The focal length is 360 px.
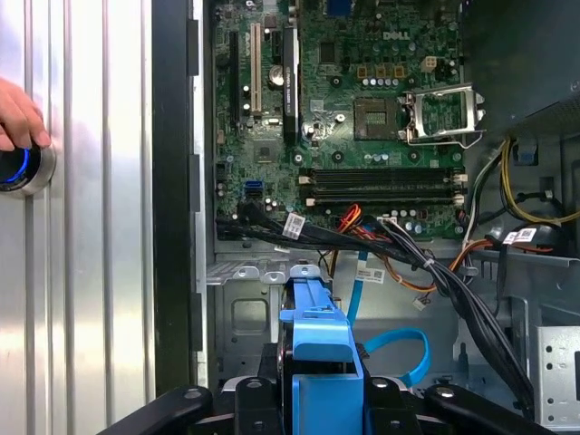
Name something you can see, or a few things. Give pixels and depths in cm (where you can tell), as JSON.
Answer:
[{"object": "blue carrier", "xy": [317, 336], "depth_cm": 11.0}, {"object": "blue-lit button", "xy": [20, 170], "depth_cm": 34.0}, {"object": "grey cage", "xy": [237, 314], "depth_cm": 36.3}, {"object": "loose blue flat cable", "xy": [421, 364]}]

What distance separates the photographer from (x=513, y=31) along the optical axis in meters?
0.288

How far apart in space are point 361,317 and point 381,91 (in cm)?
22.8

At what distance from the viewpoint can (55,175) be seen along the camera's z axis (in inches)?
14.45

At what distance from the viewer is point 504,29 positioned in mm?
300

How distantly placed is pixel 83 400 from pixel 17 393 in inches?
2.65

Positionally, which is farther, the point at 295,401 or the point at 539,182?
the point at 539,182

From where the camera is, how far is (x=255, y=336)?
0.363 m

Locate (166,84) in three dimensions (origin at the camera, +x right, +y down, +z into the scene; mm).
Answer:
(-65, -74, 193)

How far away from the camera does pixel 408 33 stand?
1.175 feet

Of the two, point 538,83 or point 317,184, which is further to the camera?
point 317,184

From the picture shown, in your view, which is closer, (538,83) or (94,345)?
(538,83)

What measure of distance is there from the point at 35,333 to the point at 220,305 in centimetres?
19.4

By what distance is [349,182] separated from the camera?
0.346m

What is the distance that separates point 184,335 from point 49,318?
0.857ft

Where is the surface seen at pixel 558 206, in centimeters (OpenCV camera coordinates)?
(27.5, -1.6, 36.1)

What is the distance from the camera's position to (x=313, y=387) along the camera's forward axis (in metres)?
0.106

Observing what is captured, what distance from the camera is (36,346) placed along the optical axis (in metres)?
0.365
